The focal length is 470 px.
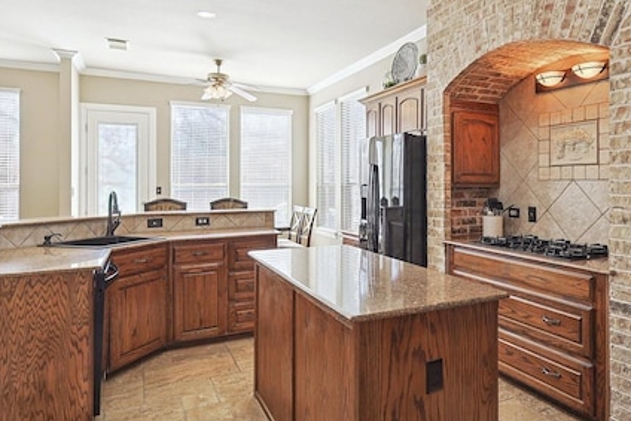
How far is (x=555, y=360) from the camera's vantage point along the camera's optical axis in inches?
104

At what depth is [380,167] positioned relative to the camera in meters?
4.10

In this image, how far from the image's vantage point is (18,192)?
22.1 feet

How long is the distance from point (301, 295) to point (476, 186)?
2172 millimetres

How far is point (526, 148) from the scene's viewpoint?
3518mm

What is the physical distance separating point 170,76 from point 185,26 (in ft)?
7.85

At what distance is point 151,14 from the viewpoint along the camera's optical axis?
4.59 m

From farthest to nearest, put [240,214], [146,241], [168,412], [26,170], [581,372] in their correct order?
[26,170]
[240,214]
[146,241]
[168,412]
[581,372]

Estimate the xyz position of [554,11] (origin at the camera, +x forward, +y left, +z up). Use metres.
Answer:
(2.56, -1.41, 1.18)

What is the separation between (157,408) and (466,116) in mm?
2957

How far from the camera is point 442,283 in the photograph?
1983 millimetres

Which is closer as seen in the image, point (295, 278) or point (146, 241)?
point (295, 278)

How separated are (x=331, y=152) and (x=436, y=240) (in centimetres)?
352

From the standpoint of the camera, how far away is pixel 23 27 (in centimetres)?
519

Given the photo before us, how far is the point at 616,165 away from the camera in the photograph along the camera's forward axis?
7.35ft

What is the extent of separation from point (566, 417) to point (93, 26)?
17.6 ft

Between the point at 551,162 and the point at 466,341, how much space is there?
6.97 feet

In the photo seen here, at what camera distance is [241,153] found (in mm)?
7648

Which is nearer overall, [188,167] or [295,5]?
[295,5]

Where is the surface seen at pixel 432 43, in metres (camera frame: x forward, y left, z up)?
(3.74, -0.97, 1.38)

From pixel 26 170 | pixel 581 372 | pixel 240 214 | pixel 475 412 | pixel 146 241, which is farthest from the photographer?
pixel 26 170

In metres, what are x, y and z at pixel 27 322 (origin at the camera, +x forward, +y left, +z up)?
(2.62, 1.43, -0.56)

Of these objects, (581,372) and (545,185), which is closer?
(581,372)
